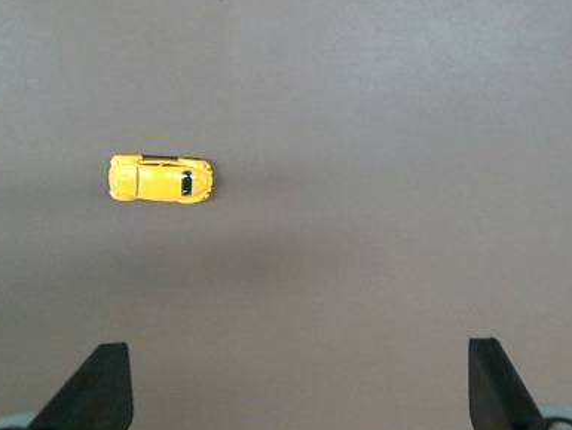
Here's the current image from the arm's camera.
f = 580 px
Query: Could you tell me how far to the left or right the yellow beetle car is from the fingers? Answer in a sentence.
Result: The horizontal offset in the image from the tool tip to the yellow beetle car is 14.4 cm left.
Query: How far does the camera sit from the yellow beetle car? Answer in a sentence.
Result: The yellow beetle car is at a depth of 56.9 cm.
